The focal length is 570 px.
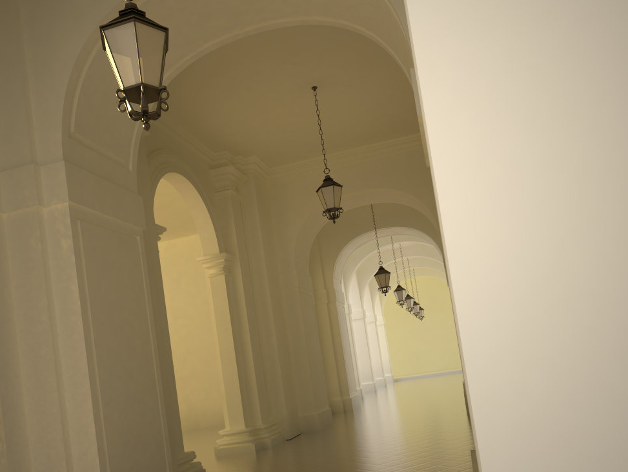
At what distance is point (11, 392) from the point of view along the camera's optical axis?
541cm

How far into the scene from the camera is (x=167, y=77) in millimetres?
7436

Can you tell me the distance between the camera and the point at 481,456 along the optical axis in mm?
405

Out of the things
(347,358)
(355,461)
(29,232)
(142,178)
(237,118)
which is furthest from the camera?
(347,358)

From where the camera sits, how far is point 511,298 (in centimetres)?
42

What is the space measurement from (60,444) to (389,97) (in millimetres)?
8915

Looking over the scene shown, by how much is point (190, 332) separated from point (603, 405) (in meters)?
19.7

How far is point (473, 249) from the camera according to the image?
436 millimetres

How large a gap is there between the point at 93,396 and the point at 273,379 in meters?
7.51

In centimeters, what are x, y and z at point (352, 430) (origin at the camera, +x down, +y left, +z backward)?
(442, -88, -1245)

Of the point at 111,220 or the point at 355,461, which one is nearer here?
the point at 111,220

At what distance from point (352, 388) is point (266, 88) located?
10.9 m

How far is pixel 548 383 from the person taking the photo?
15.9 inches

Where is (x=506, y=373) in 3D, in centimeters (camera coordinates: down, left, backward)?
(10, -14, -41)

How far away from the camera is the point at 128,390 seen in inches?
241

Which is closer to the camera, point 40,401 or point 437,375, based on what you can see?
point 40,401

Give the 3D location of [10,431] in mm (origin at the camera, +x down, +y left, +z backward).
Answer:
(1874, 2948, -5257)

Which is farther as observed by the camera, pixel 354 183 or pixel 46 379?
pixel 354 183

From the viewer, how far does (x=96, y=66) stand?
6.47m

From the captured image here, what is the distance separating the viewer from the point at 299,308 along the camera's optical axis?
1389 cm

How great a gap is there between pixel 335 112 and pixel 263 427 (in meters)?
6.71

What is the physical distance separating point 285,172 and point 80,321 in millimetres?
9326

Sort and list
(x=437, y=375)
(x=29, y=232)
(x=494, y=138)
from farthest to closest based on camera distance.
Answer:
(x=437, y=375), (x=29, y=232), (x=494, y=138)
